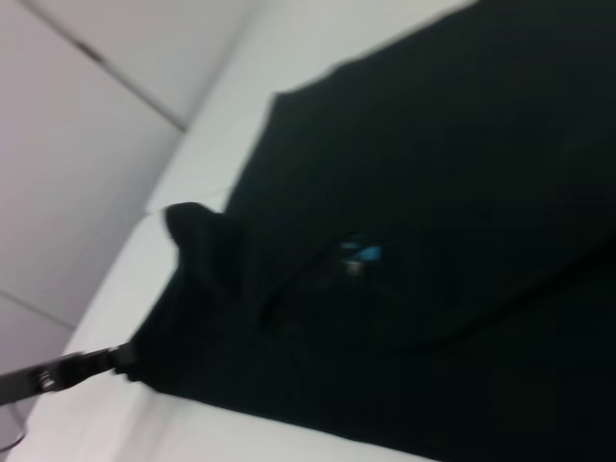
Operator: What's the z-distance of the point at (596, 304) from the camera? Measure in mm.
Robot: That's 290 millimetres.
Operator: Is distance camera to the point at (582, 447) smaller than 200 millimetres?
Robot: no
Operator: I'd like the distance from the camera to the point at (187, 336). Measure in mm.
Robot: The camera is 569 millimetres from the point at (187, 336).
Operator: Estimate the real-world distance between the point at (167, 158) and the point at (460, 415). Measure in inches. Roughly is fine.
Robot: roughly 32 inches
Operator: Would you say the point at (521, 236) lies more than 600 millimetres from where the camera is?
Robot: no
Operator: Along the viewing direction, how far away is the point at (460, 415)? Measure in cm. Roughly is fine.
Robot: Looks like 31 centimetres.
